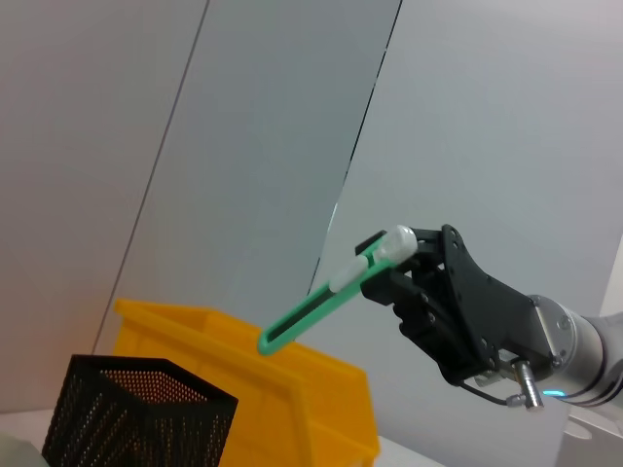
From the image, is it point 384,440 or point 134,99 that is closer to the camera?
point 134,99

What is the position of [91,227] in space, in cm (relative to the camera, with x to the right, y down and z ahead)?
(-19.2, -0.8, 53.8)

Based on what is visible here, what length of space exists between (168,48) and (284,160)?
0.252 metres

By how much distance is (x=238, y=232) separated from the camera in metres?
0.730

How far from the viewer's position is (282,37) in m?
0.713

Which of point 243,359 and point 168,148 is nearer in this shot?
point 243,359

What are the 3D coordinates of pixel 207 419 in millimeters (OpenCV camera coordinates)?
(-55, 104, 337)

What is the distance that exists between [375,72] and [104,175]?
0.544 meters

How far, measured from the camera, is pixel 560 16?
0.901 metres

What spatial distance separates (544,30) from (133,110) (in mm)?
658

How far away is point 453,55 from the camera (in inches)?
36.72

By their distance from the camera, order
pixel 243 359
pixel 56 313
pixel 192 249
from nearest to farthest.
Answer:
pixel 243 359
pixel 56 313
pixel 192 249

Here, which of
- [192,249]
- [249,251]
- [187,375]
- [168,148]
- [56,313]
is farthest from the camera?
[249,251]

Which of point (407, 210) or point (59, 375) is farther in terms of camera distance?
point (407, 210)

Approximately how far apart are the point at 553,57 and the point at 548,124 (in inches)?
4.04

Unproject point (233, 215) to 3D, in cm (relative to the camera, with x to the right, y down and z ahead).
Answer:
(-8.7, -2.5, 71.3)

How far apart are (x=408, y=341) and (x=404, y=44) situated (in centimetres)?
47.0

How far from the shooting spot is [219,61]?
62.8 centimetres

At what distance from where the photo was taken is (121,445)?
307 mm

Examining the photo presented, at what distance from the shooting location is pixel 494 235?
880 mm

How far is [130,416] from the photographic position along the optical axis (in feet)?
1.007

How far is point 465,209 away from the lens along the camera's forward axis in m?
0.896

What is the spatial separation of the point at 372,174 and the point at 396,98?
127mm
